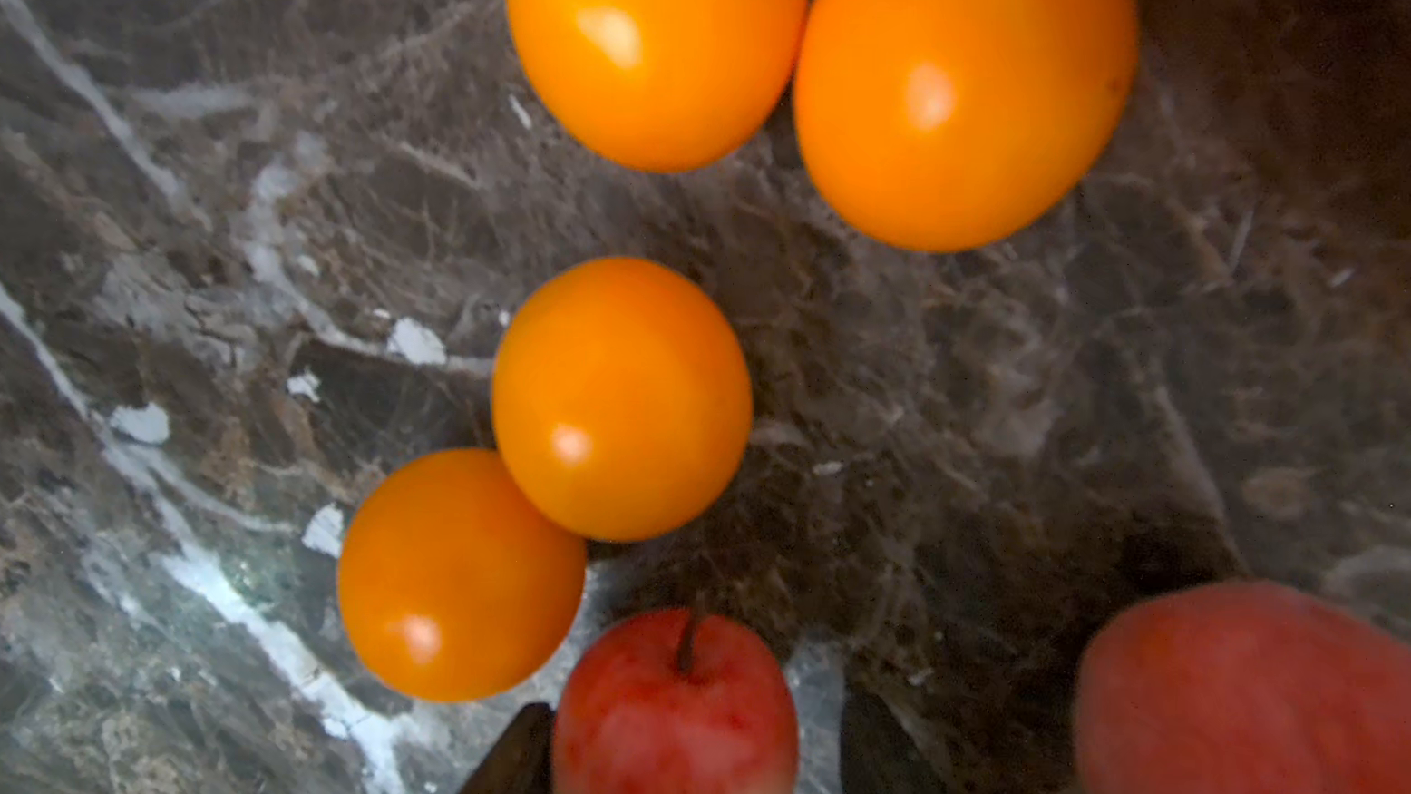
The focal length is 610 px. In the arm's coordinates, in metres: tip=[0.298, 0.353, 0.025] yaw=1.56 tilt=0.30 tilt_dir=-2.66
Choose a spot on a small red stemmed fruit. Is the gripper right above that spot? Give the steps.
Small red stemmed fruit: at (672, 789)
Spot straight below the gripper: (703, 734)
Offset right in the picture ≈ -0.002 m
Offset up in the picture ≈ 0.008 m, ignoring height (the point only appears below the landing spot because of the viewpoint)
Picture right, in the arm's axes = (cos(yaw), sin(yaw)) = (cos(1.56), sin(1.56)) = (0.011, 1.000)
Picture up, in the arm's axes = (-sin(yaw), cos(yaw)) = (-1.000, 0.011)
Move = offset right × picture right + offset up × picture up = -0.002 × (0.011, 1.000) + 0.008 × (-1.000, 0.011) = (-0.008, -0.002) m
Target = tip + move = (0.298, 0.353) + (-0.008, -0.002) = (0.290, 0.351) m
Length of the move = √((-0.008)² + (-0.002)²) = 0.008 m
Lined up (within 0.02 m)? 0.008 < 0.02, so yes
